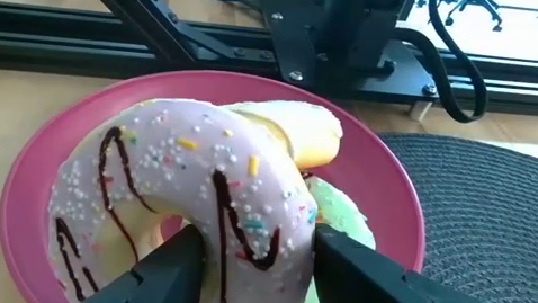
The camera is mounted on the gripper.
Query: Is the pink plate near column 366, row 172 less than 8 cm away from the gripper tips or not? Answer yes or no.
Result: No.
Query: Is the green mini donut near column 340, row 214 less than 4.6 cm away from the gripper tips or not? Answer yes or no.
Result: No.
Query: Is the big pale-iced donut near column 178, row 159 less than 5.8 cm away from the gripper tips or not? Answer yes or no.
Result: Yes.
